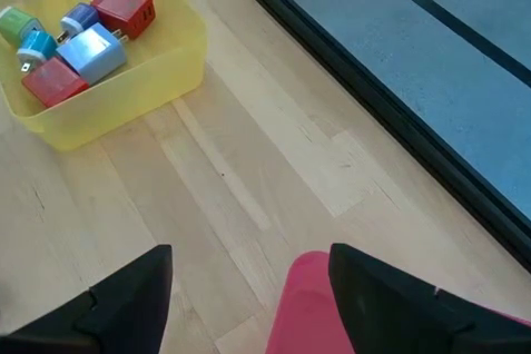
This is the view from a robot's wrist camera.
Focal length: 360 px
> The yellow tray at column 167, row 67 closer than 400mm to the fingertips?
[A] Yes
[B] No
A
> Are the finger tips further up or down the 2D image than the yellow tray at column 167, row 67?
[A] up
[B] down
B
